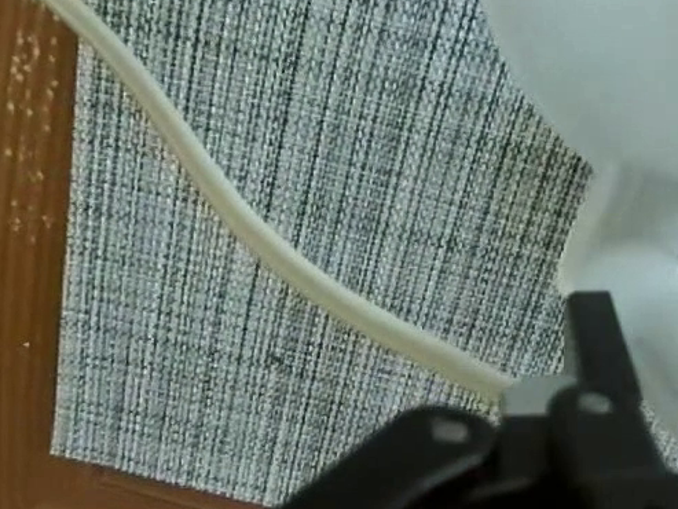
the spot at column 326, row 249 distance from viewpoint ... 34.4 cm
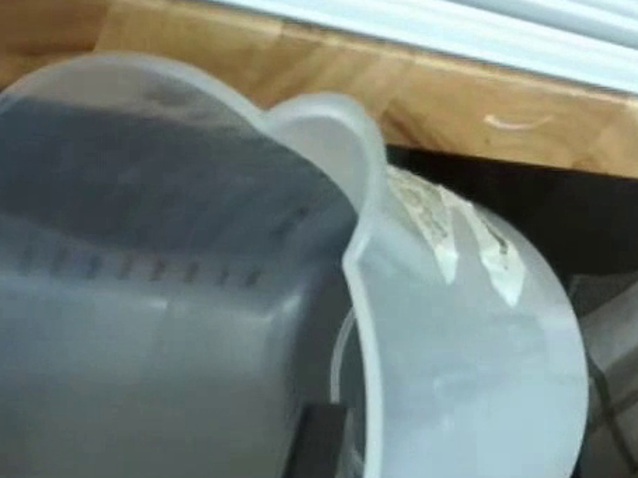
the spot at column 86, row 348 distance from viewpoint ... 24.0 cm
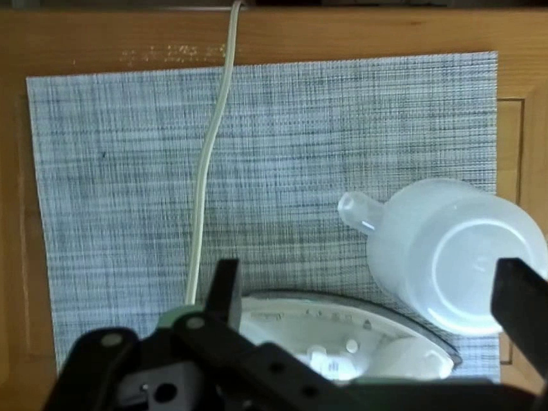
the spot at column 158, row 293 distance from viewpoint ... 47.1 cm
